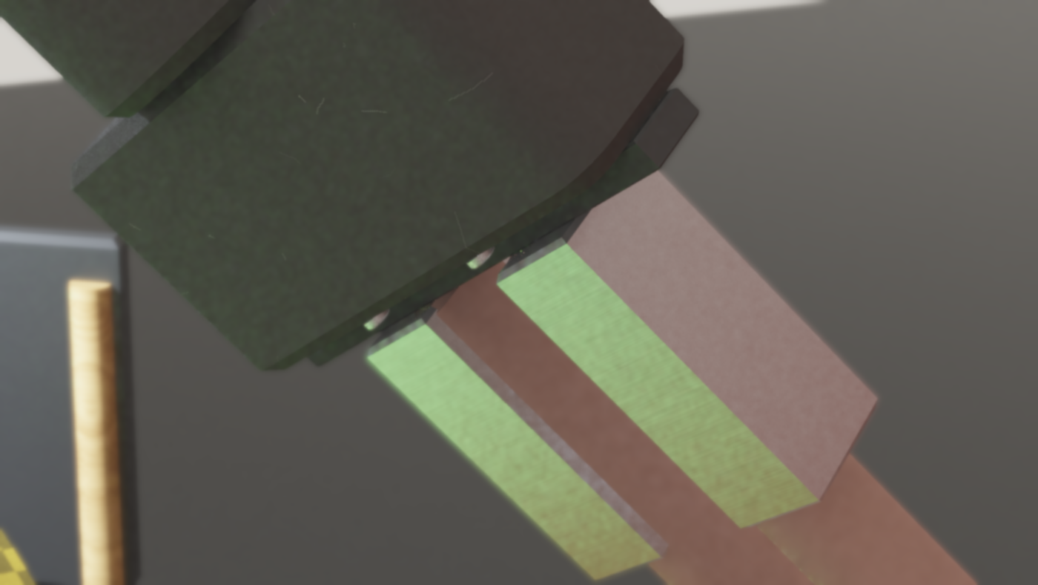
A string stretched from the surface at (706,551) to the surface at (857,447) would measure 2964mm.
Depth comparison of the surface at (669,108) and the surface at (857,447): the farther is the surface at (857,447).
Comparing the surface at (363,265) and the surface at (210,465), the smaller distance from the camera belongs to the surface at (363,265).
Between the surface at (453,190) and the surface at (435,560), the one lying at greater depth is the surface at (435,560).
The surface at (706,551) is at a depth of 415mm.
